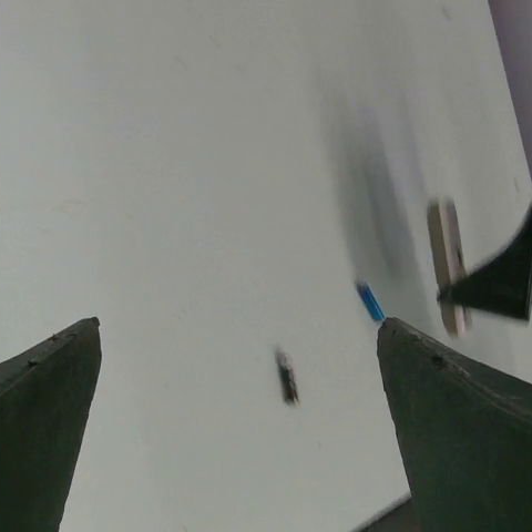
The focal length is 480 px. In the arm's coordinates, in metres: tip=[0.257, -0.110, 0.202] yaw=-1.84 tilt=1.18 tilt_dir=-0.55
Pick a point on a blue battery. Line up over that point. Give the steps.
Blue battery: pixel (362, 287)
Spot straight below the gripper: (73, 351)
Offset right in the picture ≈ 0.279 m
Offset up in the picture ≈ 0.070 m
Picture right, in the arm's axes = (cos(yaw), sin(yaw)) = (cos(-1.84), sin(-1.84)) = (-0.266, -0.964)
Picture up, in the arm's axes = (-sin(yaw), cos(yaw)) = (0.964, -0.266)
Move = offset right × picture right + offset up × picture up = 0.279 × (-0.266, -0.964) + 0.070 × (0.964, -0.266) = (-0.007, -0.288) m
Goal = tip + move = (0.257, -0.110) + (-0.007, -0.288) = (0.250, -0.398) m
Length of the move = √((-0.007)² + (-0.288)²) = 0.288 m
Lined up before the move (within 0.02 m)? 0.288 ≥ 0.02, so no
